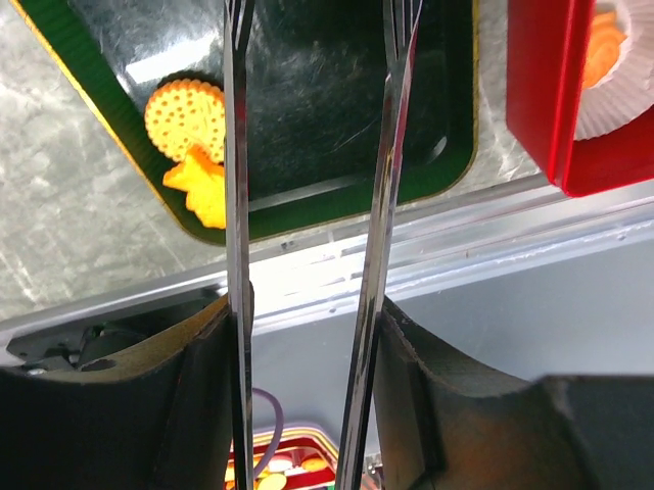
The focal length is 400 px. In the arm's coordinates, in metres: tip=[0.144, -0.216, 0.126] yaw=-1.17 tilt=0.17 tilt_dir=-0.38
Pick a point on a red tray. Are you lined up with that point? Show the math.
Red tray: at (548, 31)
Going straight down, the gripper lands at: (293, 141)
Gap right in the picture ≈ 0.106 m
Gap up in the picture ≈ 0.068 m
Picture right, in the arm's axes = (cos(yaw), sin(yaw)) = (cos(-1.17), sin(-1.17)) = (0.390, -0.921)
Picture up, in the arm's axes = (-sin(yaw), cos(yaw)) = (0.921, 0.390)
Move = gap right * picture right + gap up * picture up = 0.106 * (0.390, -0.921) + 0.068 * (0.921, 0.390) = (0.104, -0.071) m
Target = tip + move = (0.144, -0.216) + (0.104, -0.071) = (0.248, -0.287) m
Length of the move = sqrt(0.104^2 + (-0.071)^2) = 0.126 m
Lined up (within 0.02 m)? 0.126 >= 0.02, so no
